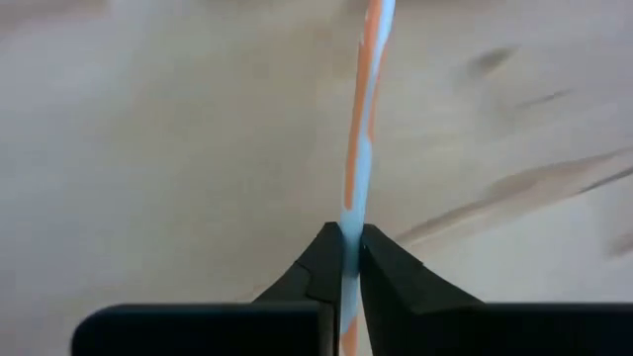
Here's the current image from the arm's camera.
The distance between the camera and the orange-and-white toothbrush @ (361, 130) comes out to 15.4 cm.
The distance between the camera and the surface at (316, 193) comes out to 15.4 cm.
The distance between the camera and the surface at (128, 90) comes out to 13.7 cm.
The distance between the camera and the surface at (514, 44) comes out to 16.1 cm.
